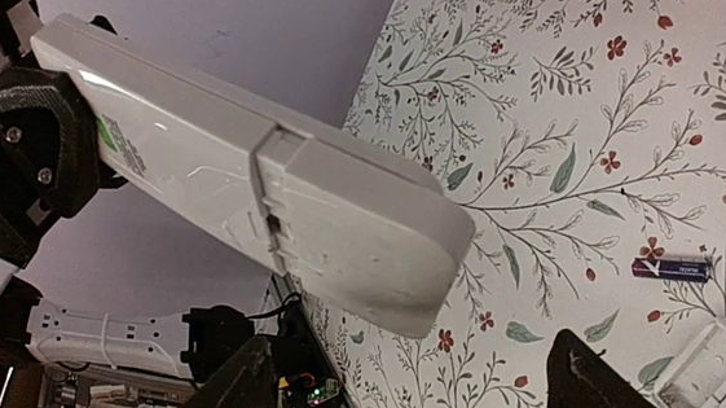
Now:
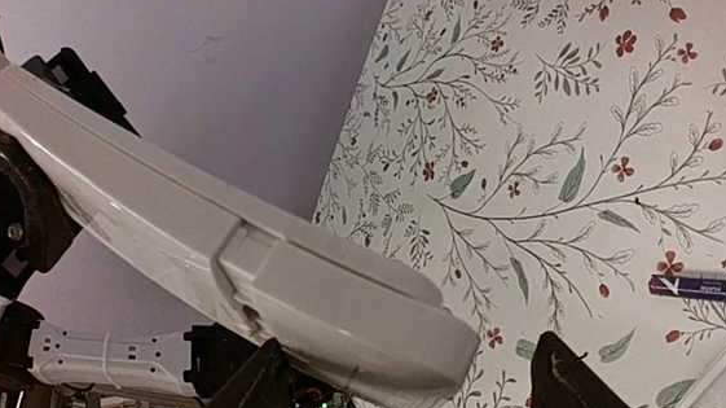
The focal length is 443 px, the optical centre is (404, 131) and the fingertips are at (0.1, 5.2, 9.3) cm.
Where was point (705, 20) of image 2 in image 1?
[690, 27]
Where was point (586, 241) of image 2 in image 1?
[575, 229]
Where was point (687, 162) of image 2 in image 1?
[669, 156]
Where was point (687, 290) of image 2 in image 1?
[668, 272]
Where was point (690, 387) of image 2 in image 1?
[670, 364]
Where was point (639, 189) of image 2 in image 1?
[625, 181]
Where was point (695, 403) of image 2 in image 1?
[675, 378]
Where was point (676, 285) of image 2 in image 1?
[657, 267]
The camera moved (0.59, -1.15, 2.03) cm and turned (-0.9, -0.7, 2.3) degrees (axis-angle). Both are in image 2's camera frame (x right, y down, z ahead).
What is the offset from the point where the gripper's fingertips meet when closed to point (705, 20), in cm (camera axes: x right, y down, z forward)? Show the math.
In image 1: (690, 27)
Lens distortion: significant, but it mostly cancels in the depth
Without the rotation = (690, 27) rotated by (0.9, 0.7, -2.3) degrees = (694, 7)
Shift in y = 7 − 20 = -13 px
Pixels from centre = 7 − 131 = -124 px
Depth = (focal length × move down − pixels from centre × move ahead) / shift = (443 × (-1.15) − (-124) × 2.03) / (-13) = (-509.45 − (-251.72)) / (-13) = -257.73 / (-13) = 19.8 cm
Right of the camera ≈ 16.5 cm
Down from the camera ≈ -6.1 cm
From the fingertips = (right, down, depth) − fingertips = (16.5, -6.1, 19.8) − (0.1, 5.2, 9.3) = (16.4, -11.3, 10.5) cm
Between the fingers? no
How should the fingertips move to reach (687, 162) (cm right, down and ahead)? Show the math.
In image 1: (669, 156)
Lens distortion: too large to triangulate
Depth ≈ 19.5 cm
Right of the camera ≈ 14.6 cm
Down from the camera ≈ 1.6 cm
From the fingertips = (right, down, depth) − fingertips = (14.6, 1.6, 19.5) − (0.1, 5.2, 9.3) = (14.5, -3.6, 10.2) cm
Between the fingers? no
